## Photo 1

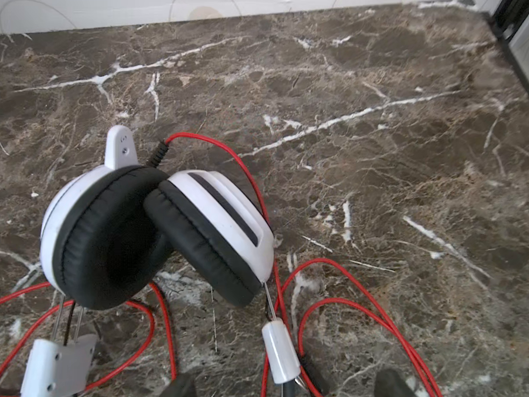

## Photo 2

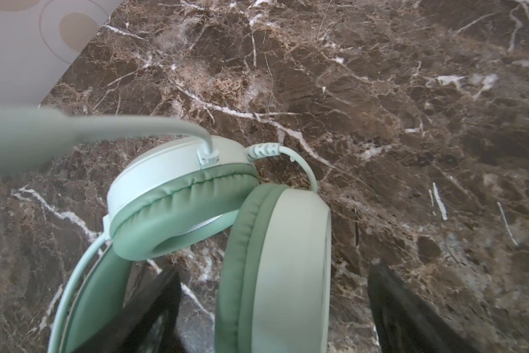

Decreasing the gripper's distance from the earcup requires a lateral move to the left.
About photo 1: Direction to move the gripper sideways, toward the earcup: left.
